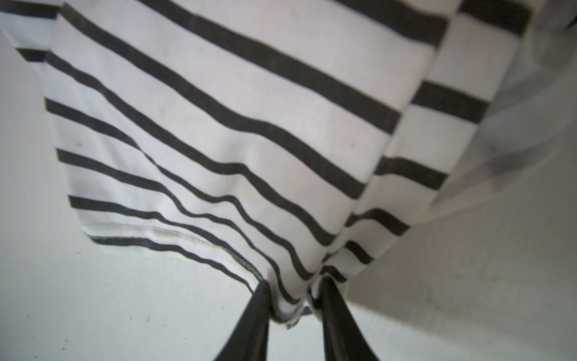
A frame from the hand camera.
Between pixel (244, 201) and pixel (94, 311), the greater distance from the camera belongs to pixel (94, 311).
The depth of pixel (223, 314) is twelve centimetres.
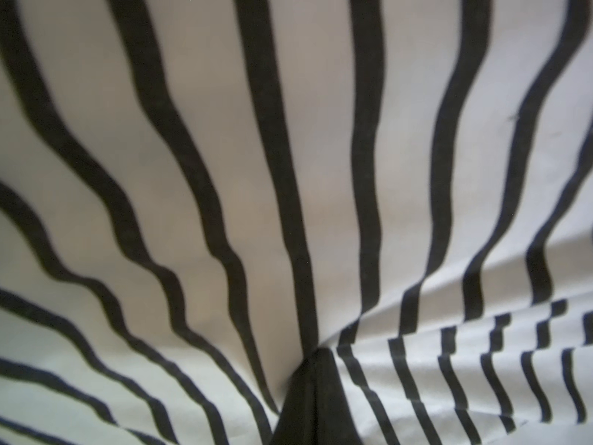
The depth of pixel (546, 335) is ten centimetres.
